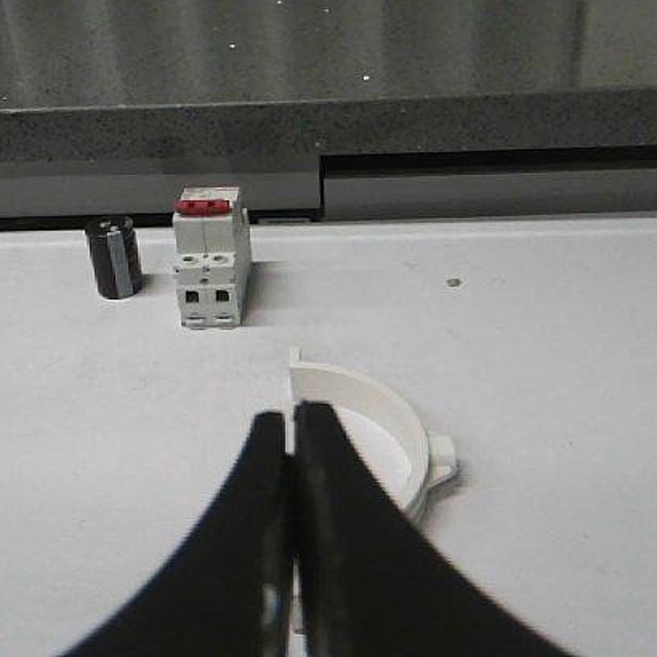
How far is the black cylinder beyond where the jaws currently end, along the gripper axis (cm)?

36.2 cm.

Which way must you shift to be aligned with the black cylinder: left or right?

Left.

